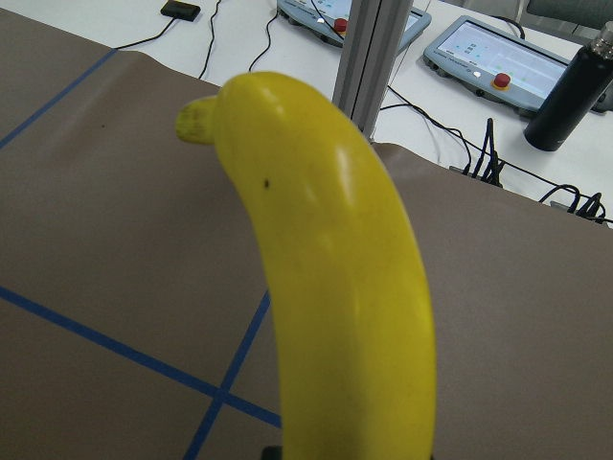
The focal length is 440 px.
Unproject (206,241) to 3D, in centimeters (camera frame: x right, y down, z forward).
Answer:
(-11.7, 1.5, 51.4)

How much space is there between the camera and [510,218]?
23.07 inches

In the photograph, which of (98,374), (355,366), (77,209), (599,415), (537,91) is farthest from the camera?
(537,91)

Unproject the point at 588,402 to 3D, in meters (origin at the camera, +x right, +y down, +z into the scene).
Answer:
(0.291, 0.180, 0.454)

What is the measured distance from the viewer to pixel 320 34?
37.18 inches

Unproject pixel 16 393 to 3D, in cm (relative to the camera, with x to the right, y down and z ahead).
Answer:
(-26.3, 15.0, 39.9)

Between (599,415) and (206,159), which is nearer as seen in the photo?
(599,415)

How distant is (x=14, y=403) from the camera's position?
1.290 feet

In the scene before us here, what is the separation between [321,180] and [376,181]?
16 mm

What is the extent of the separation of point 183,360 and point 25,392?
140mm

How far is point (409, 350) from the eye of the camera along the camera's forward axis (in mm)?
108

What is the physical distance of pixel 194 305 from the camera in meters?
0.467

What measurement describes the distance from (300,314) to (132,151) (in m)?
0.532

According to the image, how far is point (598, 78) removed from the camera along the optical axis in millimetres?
707

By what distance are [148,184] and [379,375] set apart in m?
0.503

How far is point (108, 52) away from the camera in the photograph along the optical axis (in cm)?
69.1

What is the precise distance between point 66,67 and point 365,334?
720 millimetres

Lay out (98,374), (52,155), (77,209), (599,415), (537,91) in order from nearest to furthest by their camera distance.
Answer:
(98,374)
(599,415)
(77,209)
(52,155)
(537,91)

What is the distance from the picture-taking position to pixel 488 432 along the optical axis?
42.6cm

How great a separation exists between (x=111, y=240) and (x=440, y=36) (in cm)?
82.1

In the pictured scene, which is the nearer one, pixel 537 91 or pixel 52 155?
pixel 52 155

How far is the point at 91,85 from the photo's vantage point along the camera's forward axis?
644mm

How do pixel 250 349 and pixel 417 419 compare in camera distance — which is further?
pixel 250 349
